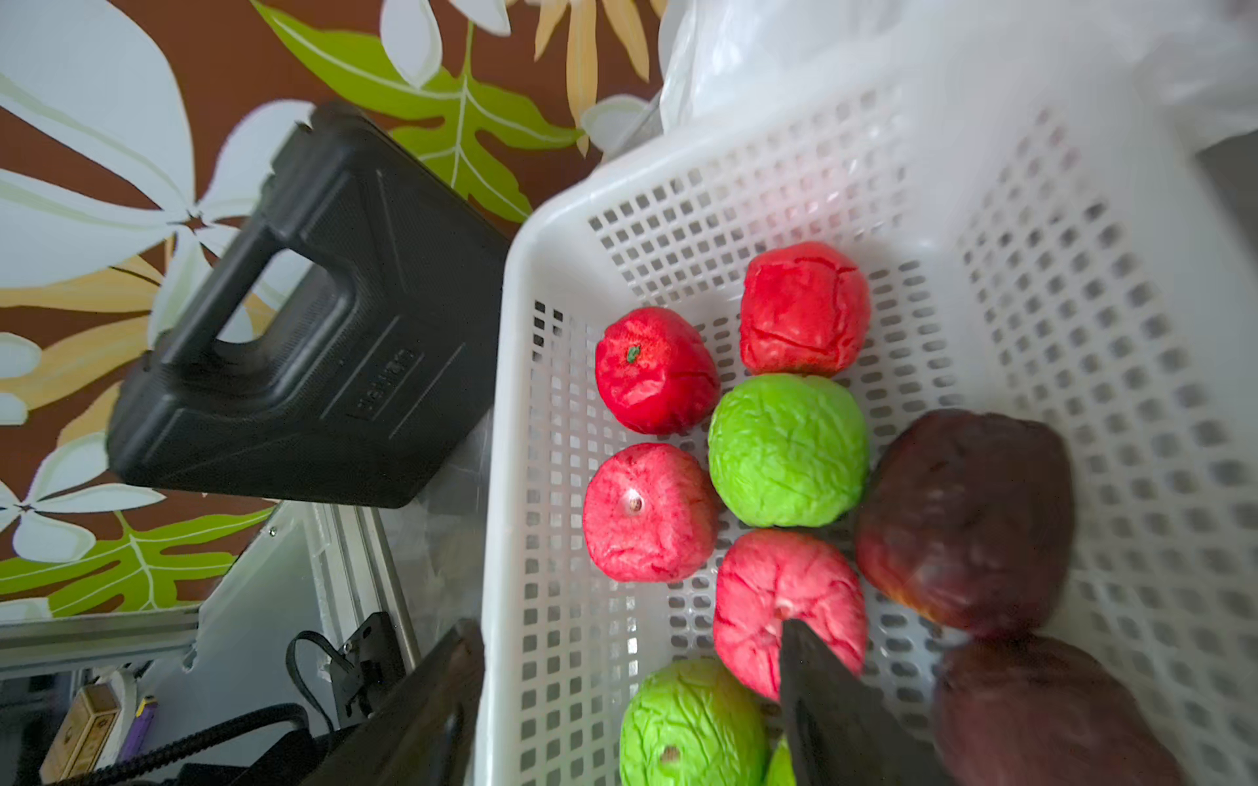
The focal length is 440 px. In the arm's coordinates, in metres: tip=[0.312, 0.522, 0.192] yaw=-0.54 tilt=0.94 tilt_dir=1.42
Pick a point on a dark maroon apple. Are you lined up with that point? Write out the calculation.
Dark maroon apple: at (966, 517)
Going straight down, the gripper lands at: (748, 614)
Gap right in the image ~ 0.082 m
Gap up in the image ~ 0.033 m
Image right, in the arm's axes = (cos(yaw), sin(yaw)) = (cos(-0.54), sin(-0.54)) = (0.858, -0.514)
Image up, in the arm's axes = (-sin(yaw), cos(yaw)) = (0.514, 0.858)
Move = gap right * image right + gap up * image up = 0.082 * (0.858, -0.514) + 0.033 * (0.514, 0.858) = (0.087, -0.014) m
Target = tip + move = (0.312, 0.522) + (0.087, -0.014) = (0.399, 0.508) m
Length of the move = sqrt(0.087**2 + (-0.014)**2) = 0.088 m
Lined up (within 0.02 m)? 0.088 >= 0.02, so no
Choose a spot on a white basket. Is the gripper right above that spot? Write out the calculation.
White basket: at (1020, 204)
Going straight down, the gripper lands at: (748, 614)
Gap right in the image ~ 0.125 m
Gap up in the image ~ 0.145 m
Image right, in the arm's axes = (cos(yaw), sin(yaw)) = (cos(-0.54), sin(-0.54)) = (0.858, -0.514)
Image up, in the arm's axes = (-sin(yaw), cos(yaw)) = (0.514, 0.858)
Move = gap right * image right + gap up * image up = 0.125 * (0.858, -0.514) + 0.145 * (0.514, 0.858) = (0.182, 0.060) m
Target = tip + move = (0.312, 0.522) + (0.182, 0.060) = (0.494, 0.582) m
Length of the move = sqrt(0.182**2 + 0.060**2) = 0.192 m
Lined up (within 0.02 m)? 0.192 >= 0.02, so no
